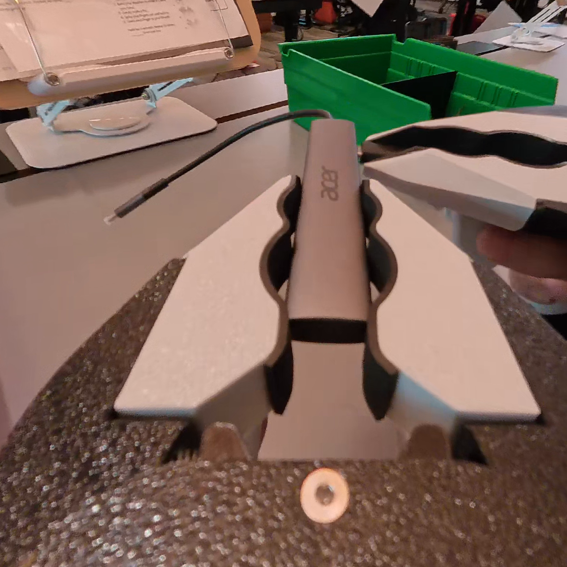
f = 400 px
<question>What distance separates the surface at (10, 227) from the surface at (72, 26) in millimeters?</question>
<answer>approx. 192 millimeters</answer>
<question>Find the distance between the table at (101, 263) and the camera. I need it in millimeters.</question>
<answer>approx. 332 millimeters</answer>
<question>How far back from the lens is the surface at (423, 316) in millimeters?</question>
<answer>approx. 80 millimeters</answer>
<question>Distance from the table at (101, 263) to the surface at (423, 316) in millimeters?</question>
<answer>approx. 305 millimeters</answer>
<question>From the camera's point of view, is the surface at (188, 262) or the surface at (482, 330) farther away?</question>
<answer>the surface at (188, 262)</answer>
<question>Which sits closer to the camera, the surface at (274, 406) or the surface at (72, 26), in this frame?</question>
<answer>the surface at (274, 406)</answer>
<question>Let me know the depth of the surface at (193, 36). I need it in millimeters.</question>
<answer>approx. 425 millimeters</answer>
